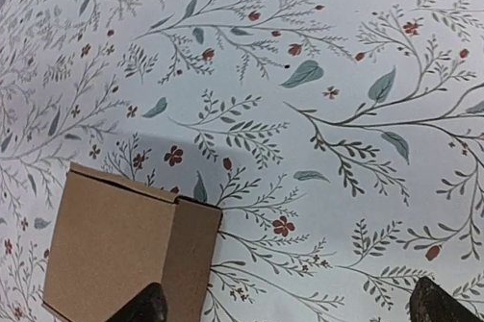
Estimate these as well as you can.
How far left or right should I steer the arm to line up with the box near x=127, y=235?
[a] left 0.09 m
[b] right 0.09 m

[a]

Along the approach direction, how far must the gripper still advance to reach the box?
[a] 0.17 m
[b] 0.07 m
[c] 0.11 m
[d] 0.27 m

[b]

